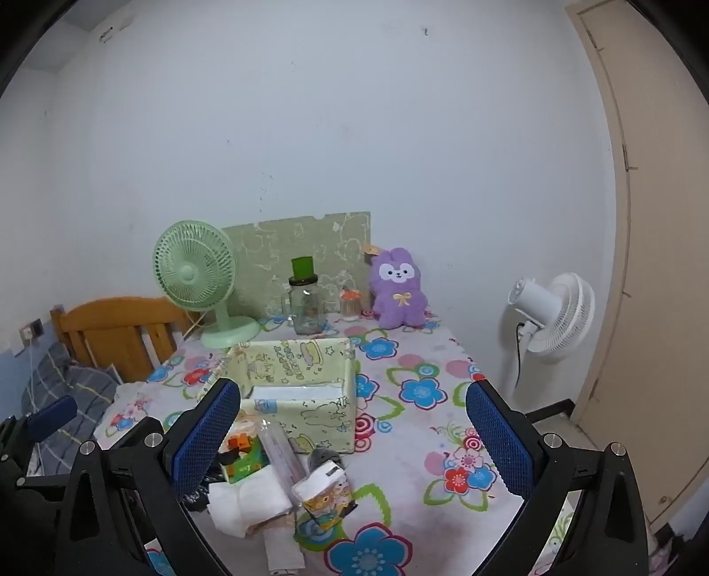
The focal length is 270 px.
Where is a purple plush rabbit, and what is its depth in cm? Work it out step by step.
Position in the image: (395, 277)
Endpoints: (374, 292), (420, 285)
Span in the image = √((420 − 374)² + (292 − 285)²) = 47 px
Actual span ≈ 11.9 cm
Depth = focal length × actual span ÷ span in the image = 270 × 11.9 ÷ 47 = 68.4 cm
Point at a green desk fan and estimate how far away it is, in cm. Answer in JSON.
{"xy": [193, 254], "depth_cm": 50.5}
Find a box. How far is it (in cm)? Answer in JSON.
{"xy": [296, 383], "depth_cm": 44.4}
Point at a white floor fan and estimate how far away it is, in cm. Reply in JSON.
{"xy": [559, 310], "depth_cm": 61.5}
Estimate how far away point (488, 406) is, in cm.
8.5
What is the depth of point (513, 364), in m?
0.916
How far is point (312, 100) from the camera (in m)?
0.596
